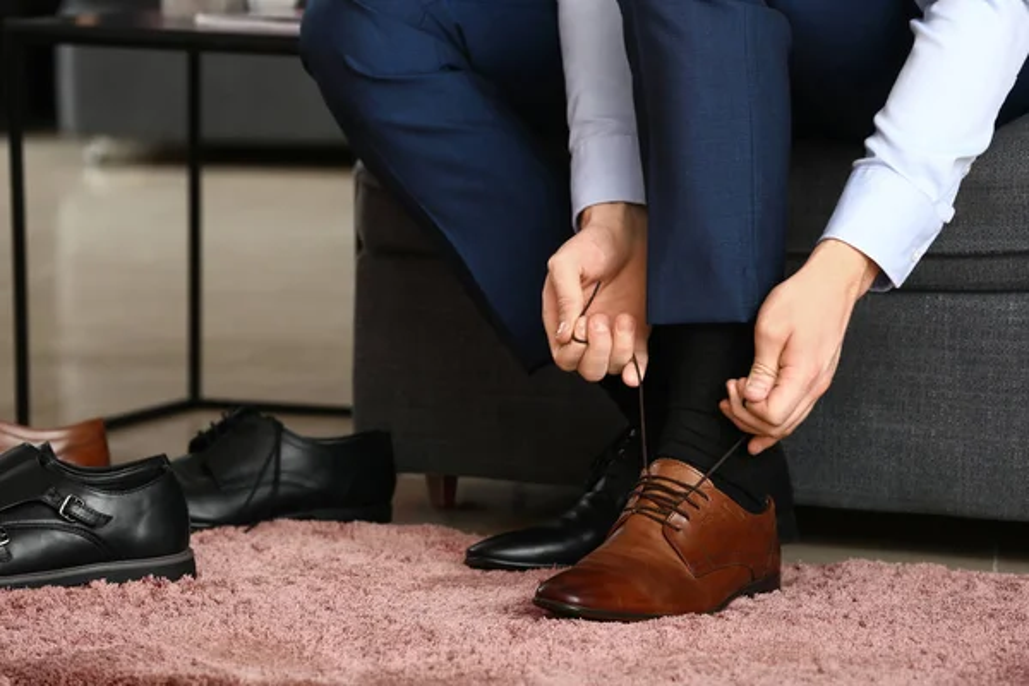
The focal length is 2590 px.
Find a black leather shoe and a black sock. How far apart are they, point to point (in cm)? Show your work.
Black leather shoe: at (283, 474), depth: about 284.0 cm
Black sock: at (698, 405), depth: about 244.2 cm
Offset in the image plane: about 43.5 cm
Depth offset = 284.0 - 244.2 = 39.8 cm
Straight-line distance = sqrt(offset in the image plane^2 + depth offset^2) = sqrt(43.5^2 + 39.8^2) = 59.0 cm
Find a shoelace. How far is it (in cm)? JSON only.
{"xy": [655, 484], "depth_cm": 244.1}
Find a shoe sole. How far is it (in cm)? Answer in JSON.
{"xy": [635, 618], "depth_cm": 236.6}
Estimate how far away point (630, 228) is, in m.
2.58
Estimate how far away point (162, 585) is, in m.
2.50
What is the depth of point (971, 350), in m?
2.76
